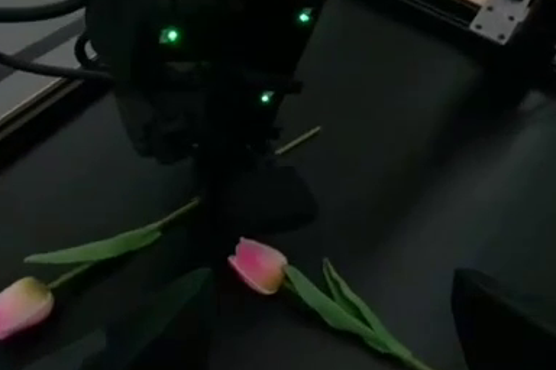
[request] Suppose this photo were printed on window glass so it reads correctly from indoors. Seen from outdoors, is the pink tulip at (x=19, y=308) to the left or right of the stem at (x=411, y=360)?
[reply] Right
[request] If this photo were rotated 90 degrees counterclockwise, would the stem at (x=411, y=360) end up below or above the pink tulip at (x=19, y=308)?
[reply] Above
